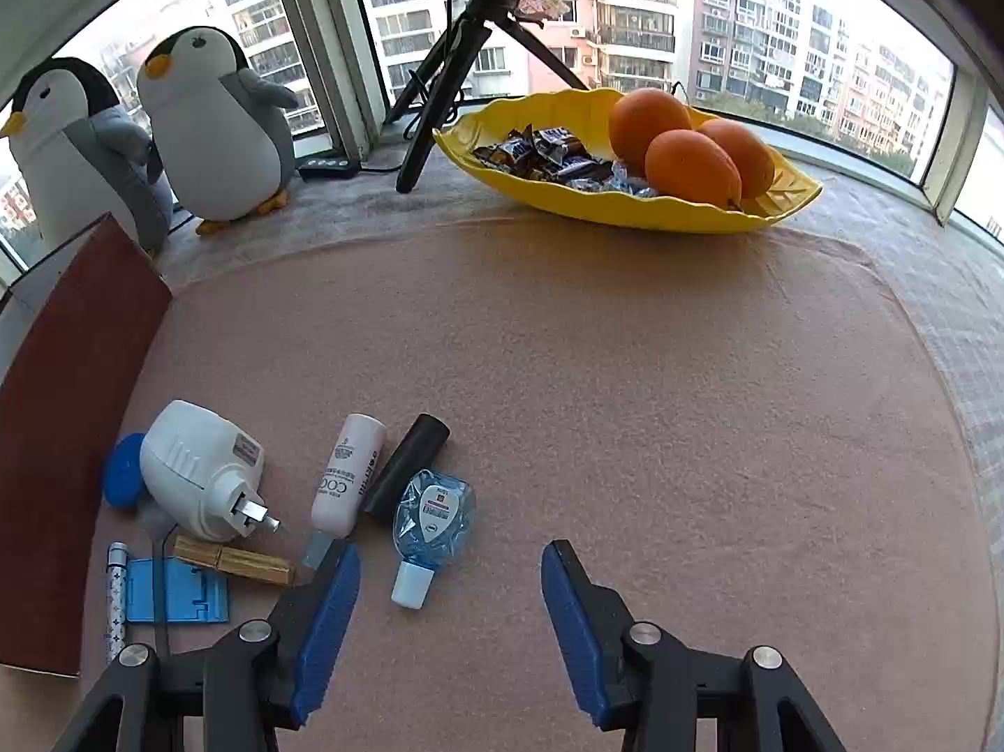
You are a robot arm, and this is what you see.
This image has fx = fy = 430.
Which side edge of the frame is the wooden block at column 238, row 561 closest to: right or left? left
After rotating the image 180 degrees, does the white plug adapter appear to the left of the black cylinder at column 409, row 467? no
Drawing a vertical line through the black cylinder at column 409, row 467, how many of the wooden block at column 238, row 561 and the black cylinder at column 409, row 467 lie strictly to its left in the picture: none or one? one
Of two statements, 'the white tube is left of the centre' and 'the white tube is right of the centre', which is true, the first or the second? the first
